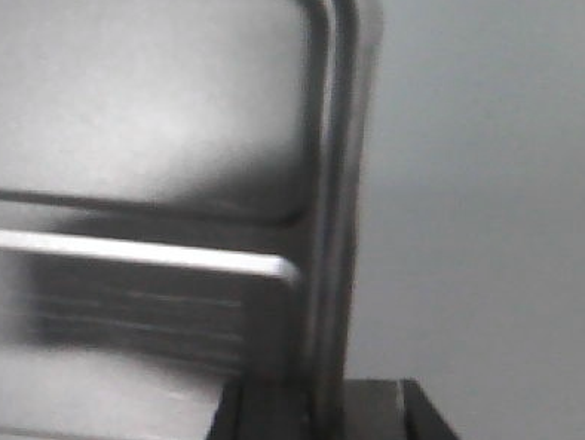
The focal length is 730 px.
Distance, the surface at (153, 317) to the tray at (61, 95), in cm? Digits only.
3.9

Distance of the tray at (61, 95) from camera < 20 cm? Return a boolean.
True

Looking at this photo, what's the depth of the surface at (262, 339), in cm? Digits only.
12.1

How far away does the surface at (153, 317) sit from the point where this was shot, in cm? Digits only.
12.4

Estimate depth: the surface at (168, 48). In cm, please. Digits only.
11.4

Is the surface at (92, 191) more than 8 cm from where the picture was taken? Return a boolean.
True

